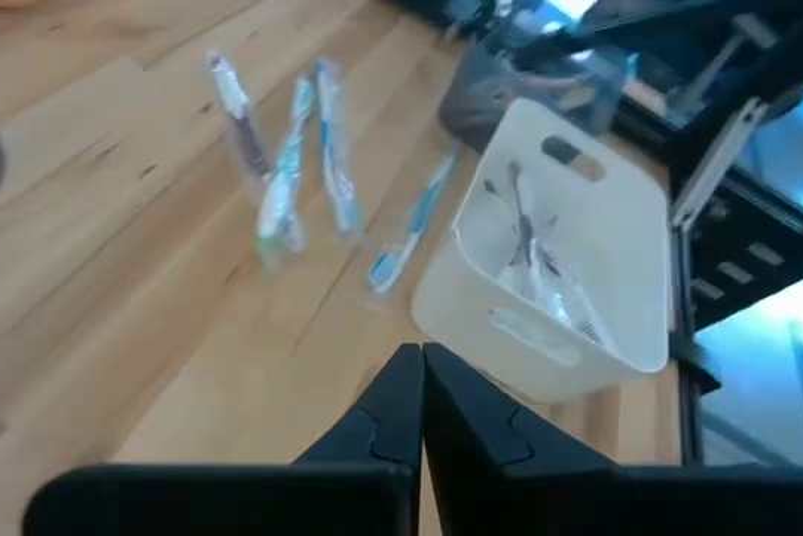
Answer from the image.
estimated width of the white tray - 16 centimeters
the white tray z distance from camera - 39 centimeters
